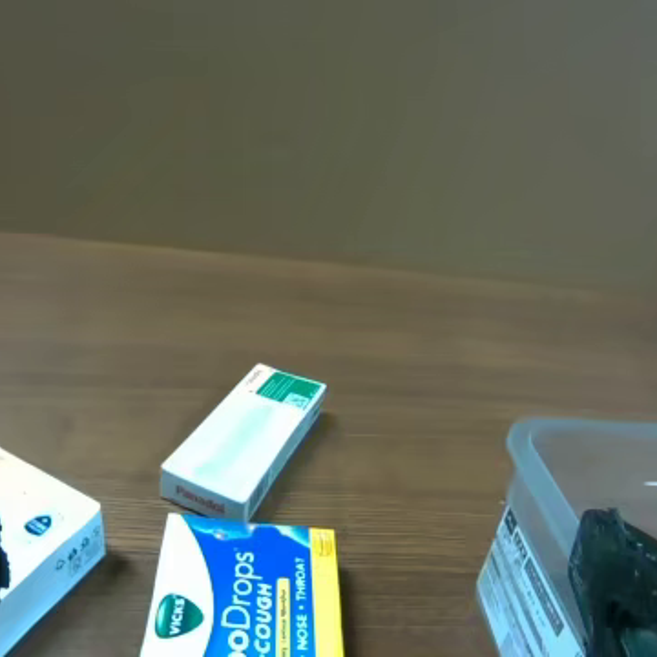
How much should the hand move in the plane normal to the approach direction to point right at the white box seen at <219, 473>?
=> left 1.4 inches, then down 5.1 inches
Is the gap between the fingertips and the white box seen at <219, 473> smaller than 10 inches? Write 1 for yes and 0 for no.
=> 1
